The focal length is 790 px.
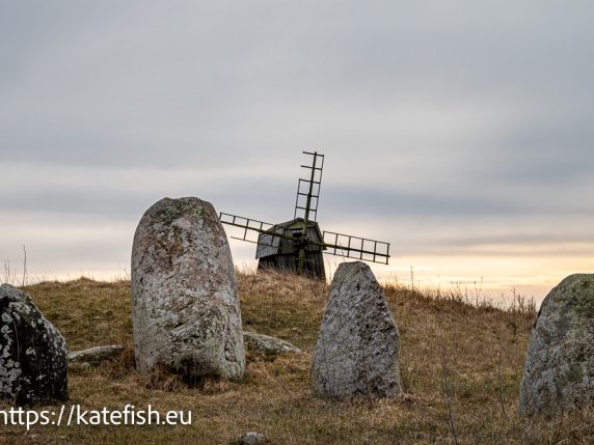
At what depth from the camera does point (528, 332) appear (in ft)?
89.9

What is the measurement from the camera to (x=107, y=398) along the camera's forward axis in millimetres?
14873

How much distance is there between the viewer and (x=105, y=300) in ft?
89.1

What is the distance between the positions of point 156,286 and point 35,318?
4.17 meters

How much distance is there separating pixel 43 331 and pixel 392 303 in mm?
18005

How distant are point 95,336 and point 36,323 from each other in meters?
9.66

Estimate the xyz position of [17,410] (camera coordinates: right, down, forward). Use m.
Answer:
(-4.51, 3.03, 12.96)

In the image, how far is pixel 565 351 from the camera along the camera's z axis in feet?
36.9

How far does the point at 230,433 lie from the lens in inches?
461

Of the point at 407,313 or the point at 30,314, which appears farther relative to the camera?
the point at 407,313

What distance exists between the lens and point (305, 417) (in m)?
12.5

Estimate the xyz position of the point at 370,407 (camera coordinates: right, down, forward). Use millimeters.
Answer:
(1215, 3067, 13040)

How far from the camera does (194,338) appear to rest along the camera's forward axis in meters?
17.0

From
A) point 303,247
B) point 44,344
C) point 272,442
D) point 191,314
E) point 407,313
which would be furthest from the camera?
point 303,247

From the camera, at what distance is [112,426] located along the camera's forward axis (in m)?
12.6

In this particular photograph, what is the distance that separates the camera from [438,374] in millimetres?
17567

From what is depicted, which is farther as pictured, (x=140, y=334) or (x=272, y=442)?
(x=140, y=334)

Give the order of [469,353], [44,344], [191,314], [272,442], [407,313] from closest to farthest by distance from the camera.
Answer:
[272,442]
[44,344]
[191,314]
[469,353]
[407,313]

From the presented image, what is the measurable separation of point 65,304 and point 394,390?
1589 centimetres

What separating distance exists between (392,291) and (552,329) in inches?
783

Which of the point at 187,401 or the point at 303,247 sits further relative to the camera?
the point at 303,247

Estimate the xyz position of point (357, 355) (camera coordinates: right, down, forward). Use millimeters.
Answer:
(1083, 2369, 14008)

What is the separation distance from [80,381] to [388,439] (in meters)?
8.29
